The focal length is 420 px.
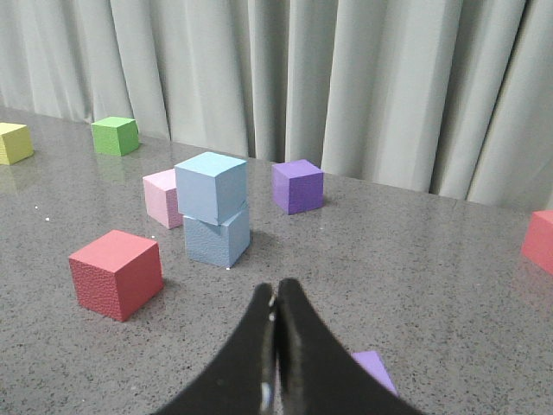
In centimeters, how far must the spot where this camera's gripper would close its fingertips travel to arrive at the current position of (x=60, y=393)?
32.2

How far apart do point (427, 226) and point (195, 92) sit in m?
0.531

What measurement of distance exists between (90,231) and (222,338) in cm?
28.5

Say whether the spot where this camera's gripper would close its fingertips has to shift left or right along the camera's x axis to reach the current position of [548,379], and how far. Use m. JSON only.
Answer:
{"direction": "right", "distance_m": 0.235}

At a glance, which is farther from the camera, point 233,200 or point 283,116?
point 283,116

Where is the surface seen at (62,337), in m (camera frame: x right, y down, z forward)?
(-0.201, 0.133, 0.408)

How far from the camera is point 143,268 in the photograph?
43.9cm

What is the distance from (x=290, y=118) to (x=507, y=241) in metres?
0.413

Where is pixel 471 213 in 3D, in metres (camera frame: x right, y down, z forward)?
(0.300, 0.024, 0.651)

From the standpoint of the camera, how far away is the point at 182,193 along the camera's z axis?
49.3 cm

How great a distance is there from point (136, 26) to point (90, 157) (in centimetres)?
27.7

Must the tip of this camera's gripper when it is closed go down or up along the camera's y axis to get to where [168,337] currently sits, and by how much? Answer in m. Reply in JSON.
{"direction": "down", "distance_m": 0.102}

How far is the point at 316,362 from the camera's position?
0.075 m

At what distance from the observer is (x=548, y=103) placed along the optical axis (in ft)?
2.013

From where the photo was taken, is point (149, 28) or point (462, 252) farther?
point (149, 28)

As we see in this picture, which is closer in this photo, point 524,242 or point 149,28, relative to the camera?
point 524,242

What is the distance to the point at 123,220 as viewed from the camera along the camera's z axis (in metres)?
0.618

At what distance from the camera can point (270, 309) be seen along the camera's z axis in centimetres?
9.6

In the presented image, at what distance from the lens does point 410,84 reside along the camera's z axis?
26.57 inches

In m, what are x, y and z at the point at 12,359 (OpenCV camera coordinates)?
(-0.234, 0.144, 0.383)

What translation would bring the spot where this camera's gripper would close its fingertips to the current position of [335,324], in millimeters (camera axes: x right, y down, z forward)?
(59, 95, 311)

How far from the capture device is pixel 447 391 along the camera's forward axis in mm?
359

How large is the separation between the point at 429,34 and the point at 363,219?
28.8 cm

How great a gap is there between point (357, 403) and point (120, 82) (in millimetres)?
996

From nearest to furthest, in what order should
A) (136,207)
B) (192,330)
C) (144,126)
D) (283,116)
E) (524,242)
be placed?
(192,330) < (524,242) < (136,207) < (283,116) < (144,126)

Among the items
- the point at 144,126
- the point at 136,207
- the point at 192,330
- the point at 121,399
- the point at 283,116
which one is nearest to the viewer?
the point at 121,399

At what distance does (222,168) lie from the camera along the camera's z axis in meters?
0.479
